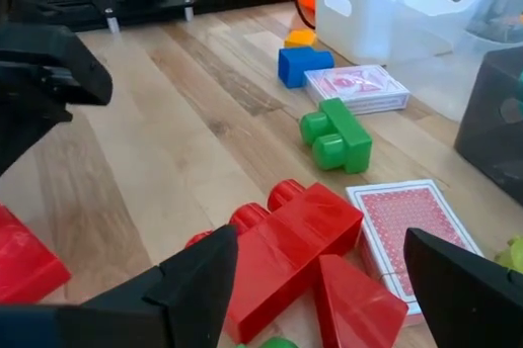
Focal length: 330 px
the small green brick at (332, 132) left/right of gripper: Right.
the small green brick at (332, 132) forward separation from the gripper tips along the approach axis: 0.166m.
